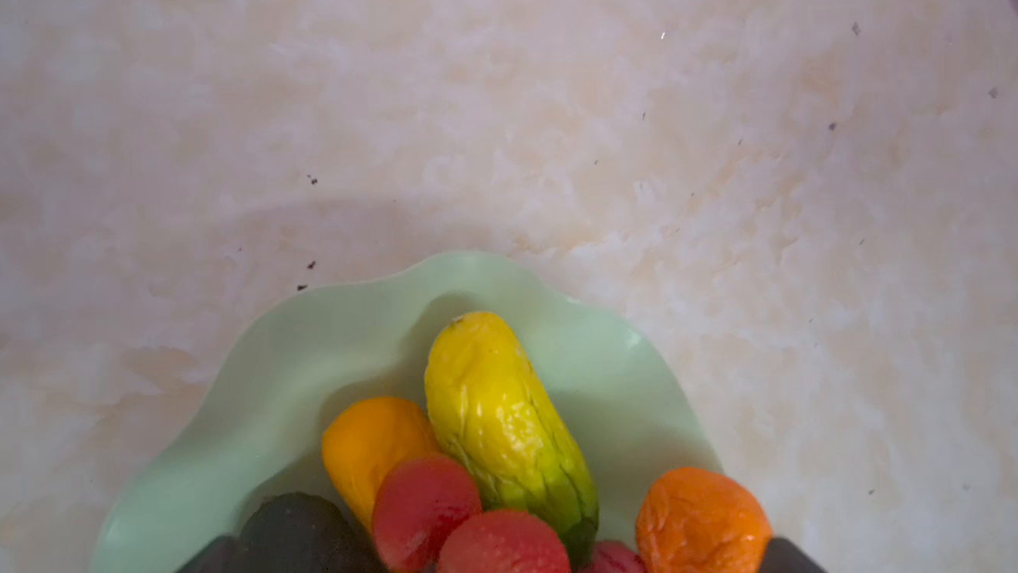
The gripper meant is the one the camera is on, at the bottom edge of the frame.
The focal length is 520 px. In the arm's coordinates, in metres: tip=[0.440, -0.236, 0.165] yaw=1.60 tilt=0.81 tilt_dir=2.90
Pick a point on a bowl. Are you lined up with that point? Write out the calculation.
Bowl: at (333, 350)
Going straight down, the gripper lands at: (425, 515)
Error right in the image ≈ -0.034 m
Error up in the image ≈ 0.053 m
Image right, in the arm's axes = (cos(yaw), sin(yaw)) = (cos(1.60), sin(1.60)) = (-0.029, 1.000)
Image up, in the arm's axes = (-sin(yaw), cos(yaw)) = (-1.000, -0.029)
Move = error right * image right + error up * image up = -0.034 * (-0.029, 1.000) + 0.053 * (-1.000, -0.029) = (-0.052, -0.036) m
Target = tip + move = (0.440, -0.236) + (-0.052, -0.036) = (0.388, -0.272) m
Distance to move = sqrt((-0.052)^2 + (-0.036)^2) = 0.063 m
Lined up (within 0.02 m)? 0.063 >= 0.02, so no
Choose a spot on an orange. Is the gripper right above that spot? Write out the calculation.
Orange: at (703, 530)
Going straight down, the gripper lands at: (425, 515)
Error right in the image ≈ 0.098 m
Error up in the image ≈ -0.007 m
Image right, in the arm's axes = (cos(yaw), sin(yaw)) = (cos(1.60), sin(1.60)) = (-0.029, 1.000)
Image up, in the arm's axes = (-sin(yaw), cos(yaw)) = (-1.000, -0.029)
Move = error right * image right + error up * image up = 0.098 * (-0.029, 1.000) + (-0.007) * (-1.000, -0.029) = (0.004, 0.098) m
Target = tip + move = (0.440, -0.236) + (0.004, 0.098) = (0.444, -0.138) m
Distance to move = sqrt(0.004^2 + 0.098^2) = 0.098 m
Lined up (within 0.02 m)? 0.098 >= 0.02, so no
